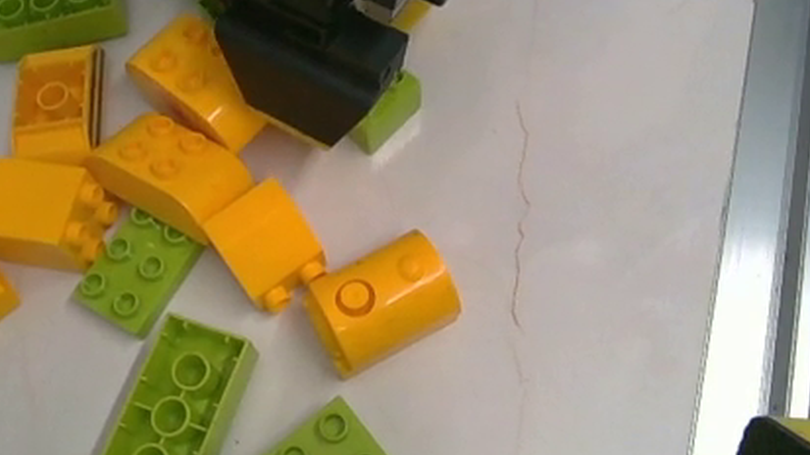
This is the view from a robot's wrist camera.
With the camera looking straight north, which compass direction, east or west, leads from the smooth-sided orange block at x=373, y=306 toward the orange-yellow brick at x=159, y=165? west
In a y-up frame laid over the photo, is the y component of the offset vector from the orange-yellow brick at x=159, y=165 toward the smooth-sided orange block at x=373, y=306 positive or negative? negative
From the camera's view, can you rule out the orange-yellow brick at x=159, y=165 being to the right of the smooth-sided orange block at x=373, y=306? yes
